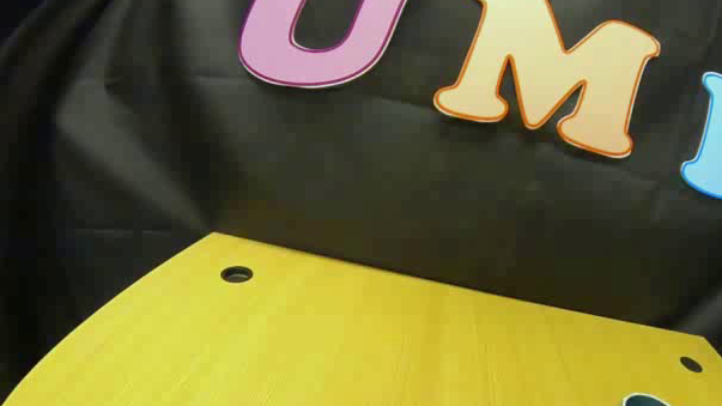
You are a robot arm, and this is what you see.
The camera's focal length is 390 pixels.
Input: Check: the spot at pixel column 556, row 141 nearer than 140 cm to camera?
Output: yes
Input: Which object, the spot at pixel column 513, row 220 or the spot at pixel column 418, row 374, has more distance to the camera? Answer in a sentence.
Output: Of the spot at pixel column 513, row 220 and the spot at pixel column 418, row 374, the one sitting further away is the spot at pixel column 513, row 220.
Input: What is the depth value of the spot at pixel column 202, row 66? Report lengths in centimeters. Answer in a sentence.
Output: The range from the camera to the spot at pixel column 202, row 66 is 62.9 cm.
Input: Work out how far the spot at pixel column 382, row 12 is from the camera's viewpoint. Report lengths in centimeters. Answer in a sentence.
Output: In this image, the depth of the spot at pixel column 382, row 12 is roughly 54.6 cm.
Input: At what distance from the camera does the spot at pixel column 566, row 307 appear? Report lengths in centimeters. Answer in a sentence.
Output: The spot at pixel column 566, row 307 is at a depth of 62.4 cm.
